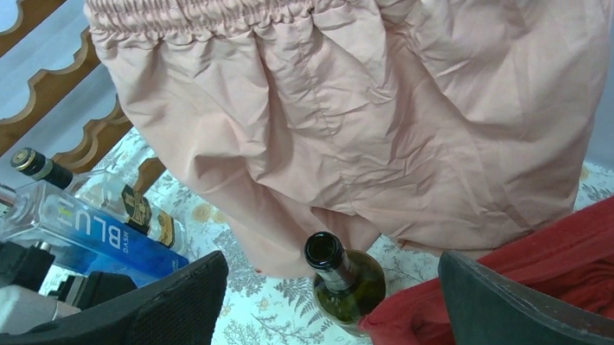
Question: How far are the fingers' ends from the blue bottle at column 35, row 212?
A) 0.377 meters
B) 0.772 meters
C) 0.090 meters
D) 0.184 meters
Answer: A

